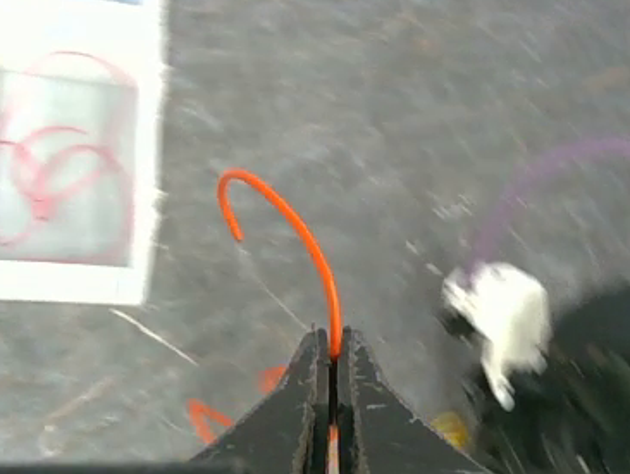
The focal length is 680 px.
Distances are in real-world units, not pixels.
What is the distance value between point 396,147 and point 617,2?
346 mm

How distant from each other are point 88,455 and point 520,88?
495 mm

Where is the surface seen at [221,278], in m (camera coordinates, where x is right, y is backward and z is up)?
(-0.069, -0.504, -0.031)

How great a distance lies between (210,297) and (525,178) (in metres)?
0.313

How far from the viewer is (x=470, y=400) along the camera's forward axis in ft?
1.408

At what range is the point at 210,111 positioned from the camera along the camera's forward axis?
0.540m

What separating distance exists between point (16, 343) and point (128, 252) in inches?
3.72

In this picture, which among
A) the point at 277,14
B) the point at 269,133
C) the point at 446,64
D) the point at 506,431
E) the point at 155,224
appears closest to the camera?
the point at 506,431

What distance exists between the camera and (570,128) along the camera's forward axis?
0.654 m

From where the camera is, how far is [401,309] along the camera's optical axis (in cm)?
54.2

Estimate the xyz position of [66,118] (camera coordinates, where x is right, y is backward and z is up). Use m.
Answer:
(-0.180, -0.499, 0.086)

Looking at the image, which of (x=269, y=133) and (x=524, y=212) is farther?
(x=524, y=212)

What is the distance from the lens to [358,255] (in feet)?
1.781

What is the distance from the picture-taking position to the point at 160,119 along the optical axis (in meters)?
0.525

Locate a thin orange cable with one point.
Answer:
(302, 233)

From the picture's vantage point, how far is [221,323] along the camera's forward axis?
49.4 centimetres

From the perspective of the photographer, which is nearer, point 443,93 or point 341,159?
point 341,159

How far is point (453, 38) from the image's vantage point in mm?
639
